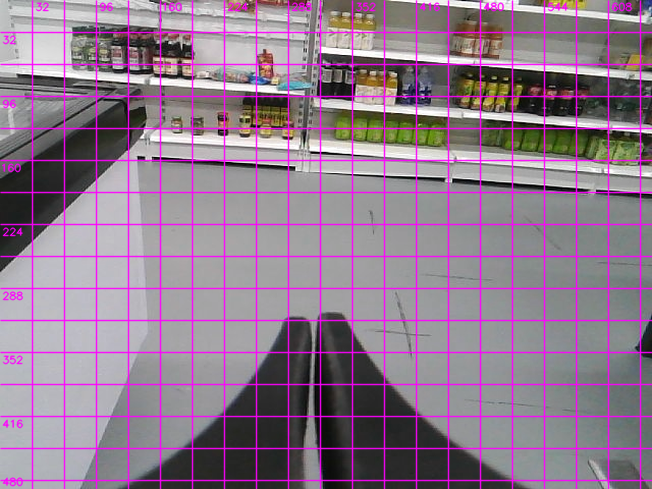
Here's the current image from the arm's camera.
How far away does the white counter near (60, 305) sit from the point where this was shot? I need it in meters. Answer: 0.62 m
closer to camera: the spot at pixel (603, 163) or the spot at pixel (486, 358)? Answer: the spot at pixel (486, 358)
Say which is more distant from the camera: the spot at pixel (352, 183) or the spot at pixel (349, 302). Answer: the spot at pixel (352, 183)
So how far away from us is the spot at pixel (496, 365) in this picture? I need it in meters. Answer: 1.57 m
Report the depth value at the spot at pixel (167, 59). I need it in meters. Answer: 2.91 m
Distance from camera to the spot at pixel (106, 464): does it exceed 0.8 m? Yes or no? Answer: yes
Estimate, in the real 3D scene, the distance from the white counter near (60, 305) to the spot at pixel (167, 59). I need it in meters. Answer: 2.56 m
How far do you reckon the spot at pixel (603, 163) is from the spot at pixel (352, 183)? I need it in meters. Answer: 1.61 m
